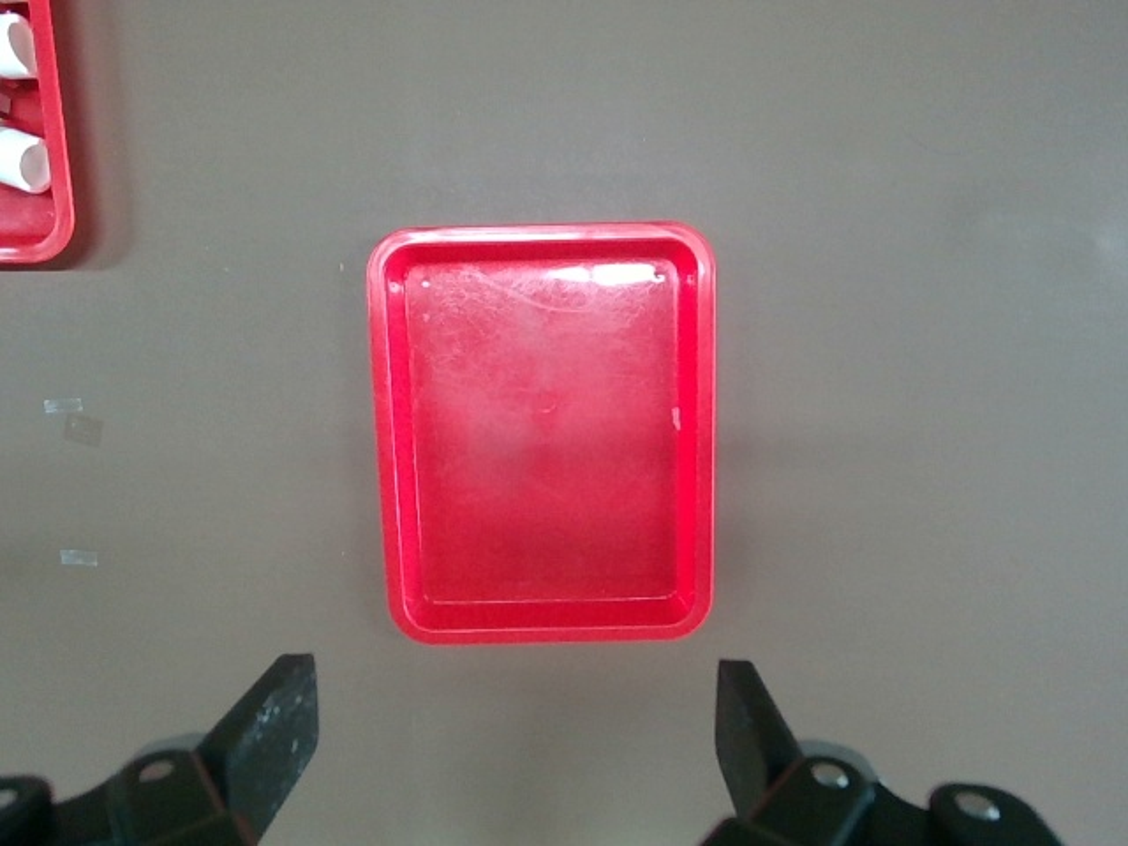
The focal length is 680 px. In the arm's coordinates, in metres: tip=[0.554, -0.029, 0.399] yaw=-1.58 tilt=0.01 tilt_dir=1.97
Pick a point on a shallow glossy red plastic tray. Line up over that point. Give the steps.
Shallow glossy red plastic tray: pixel (543, 429)
Where the gripper would land: (556, 439)
Gap right in the picture ~ -0.010 m
Gap up in the picture ~ 0.009 m
Picture right, in the arm's axes = (cos(yaw), sin(yaw)) = (cos(-1.58), sin(-1.58)) = (-0.009, -1.000)
Picture up, in the arm's axes = (-sin(yaw), cos(yaw)) = (1.000, -0.009)
Move = gap right * picture right + gap up * picture up = -0.010 * (-0.009, -1.000) + 0.009 * (1.000, -0.009) = (0.009, 0.010) m
Goal = tip + move = (0.554, -0.029) + (0.009, 0.010) = (0.563, -0.019) m
Length of the move = sqrt(0.009**2 + 0.010**2) = 0.013 m
Lined up to begin with (within 0.02 m)? 0.013 < 0.02, so yes
